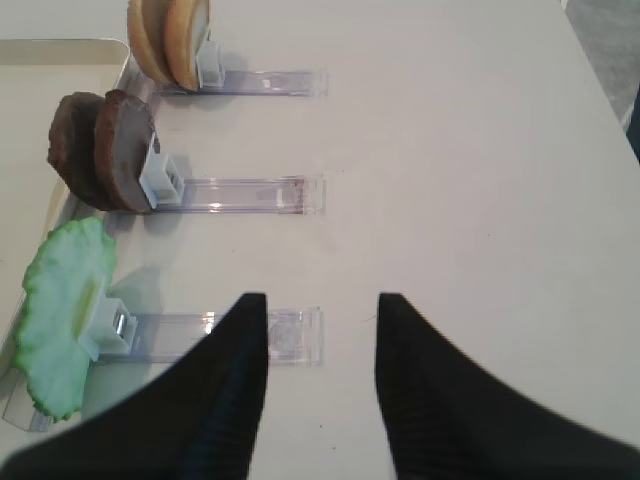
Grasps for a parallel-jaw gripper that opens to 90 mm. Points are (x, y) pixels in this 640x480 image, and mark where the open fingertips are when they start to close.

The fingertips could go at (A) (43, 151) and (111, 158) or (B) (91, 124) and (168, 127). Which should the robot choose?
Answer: B

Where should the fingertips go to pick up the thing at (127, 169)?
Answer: [[82, 139], [166, 140]]

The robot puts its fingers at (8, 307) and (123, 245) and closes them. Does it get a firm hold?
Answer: Yes

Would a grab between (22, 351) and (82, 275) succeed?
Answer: No

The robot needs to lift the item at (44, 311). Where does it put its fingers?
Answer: [[1, 324], [111, 289]]

